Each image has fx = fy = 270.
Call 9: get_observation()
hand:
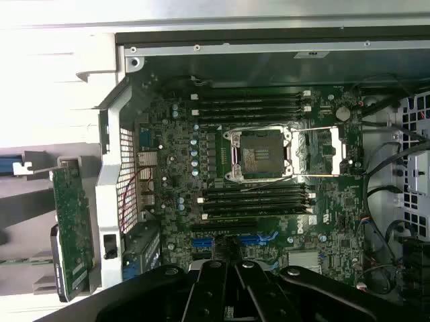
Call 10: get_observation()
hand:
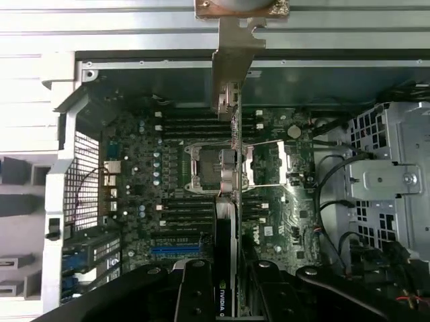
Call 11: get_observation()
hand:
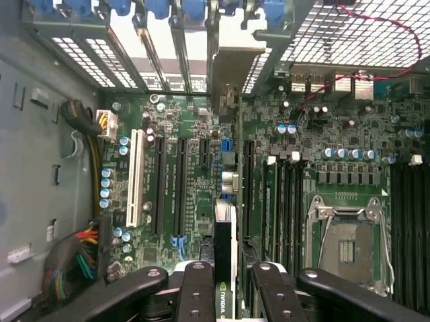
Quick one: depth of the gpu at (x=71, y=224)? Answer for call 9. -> 0.313 m.
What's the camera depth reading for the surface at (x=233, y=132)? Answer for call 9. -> 0.358 m.
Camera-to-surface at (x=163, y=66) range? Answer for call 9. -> 0.244 m.
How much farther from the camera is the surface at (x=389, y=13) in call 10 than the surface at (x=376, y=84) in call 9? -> 0.086 m.
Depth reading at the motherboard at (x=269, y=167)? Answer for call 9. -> 0.361 m.
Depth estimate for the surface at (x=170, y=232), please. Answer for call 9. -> 0.362 m.
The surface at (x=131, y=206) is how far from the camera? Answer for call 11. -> 0.230 m.
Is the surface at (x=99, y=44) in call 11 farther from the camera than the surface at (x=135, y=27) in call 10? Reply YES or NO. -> NO.
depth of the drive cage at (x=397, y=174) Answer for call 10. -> 0.315 m.
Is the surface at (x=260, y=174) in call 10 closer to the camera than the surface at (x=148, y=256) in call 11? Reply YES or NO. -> NO.
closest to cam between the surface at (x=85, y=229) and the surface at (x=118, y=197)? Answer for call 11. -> The surface at (x=85, y=229).
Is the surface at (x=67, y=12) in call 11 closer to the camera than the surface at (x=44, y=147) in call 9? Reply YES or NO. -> YES.
